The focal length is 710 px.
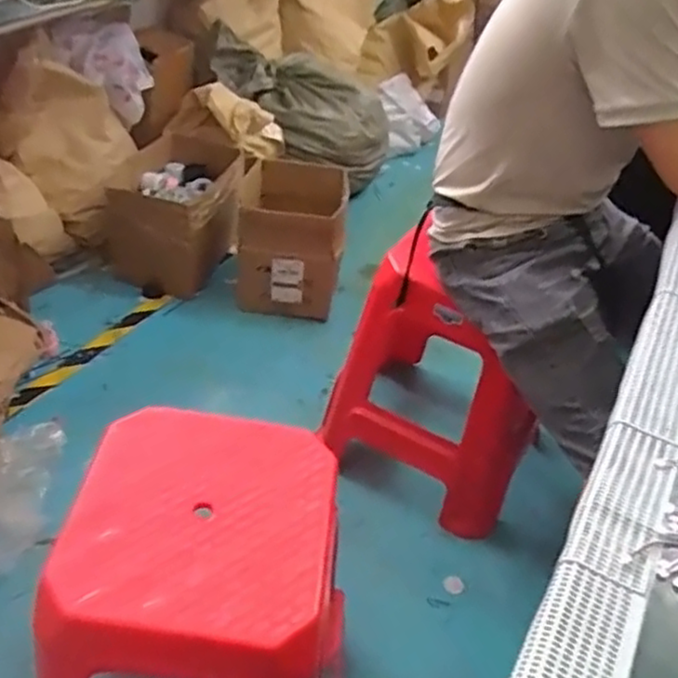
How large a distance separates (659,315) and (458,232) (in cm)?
42.9

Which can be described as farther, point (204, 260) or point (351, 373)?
point (204, 260)

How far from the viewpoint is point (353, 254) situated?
232.9 cm

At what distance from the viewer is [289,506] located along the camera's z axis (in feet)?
2.705

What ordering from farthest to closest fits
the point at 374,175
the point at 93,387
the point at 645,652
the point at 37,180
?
the point at 374,175, the point at 37,180, the point at 93,387, the point at 645,652

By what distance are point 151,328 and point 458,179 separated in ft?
3.053

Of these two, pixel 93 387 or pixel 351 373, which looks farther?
pixel 93 387

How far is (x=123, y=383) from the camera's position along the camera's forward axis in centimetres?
160.6

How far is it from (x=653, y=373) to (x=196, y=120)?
5.284 ft

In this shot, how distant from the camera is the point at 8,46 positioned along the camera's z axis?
1.368 m

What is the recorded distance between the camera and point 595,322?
1.058 metres

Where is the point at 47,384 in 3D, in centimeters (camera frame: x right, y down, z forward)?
(-63.7, 9.9, 152.3)

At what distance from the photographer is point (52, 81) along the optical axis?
1.566 m

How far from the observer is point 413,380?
1697mm

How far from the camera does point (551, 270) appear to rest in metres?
1.050

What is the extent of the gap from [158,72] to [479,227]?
4.379 ft

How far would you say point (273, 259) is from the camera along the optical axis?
167.8cm

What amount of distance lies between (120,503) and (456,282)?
0.614 meters

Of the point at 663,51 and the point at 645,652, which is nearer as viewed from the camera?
the point at 645,652

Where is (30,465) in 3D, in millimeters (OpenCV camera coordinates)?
(-574, 235, 1299)

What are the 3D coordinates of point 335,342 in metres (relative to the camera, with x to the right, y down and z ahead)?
(-0.011, 0.009, 1.759)

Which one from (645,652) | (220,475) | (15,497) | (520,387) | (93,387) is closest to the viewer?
(645,652)

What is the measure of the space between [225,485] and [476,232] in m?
0.542
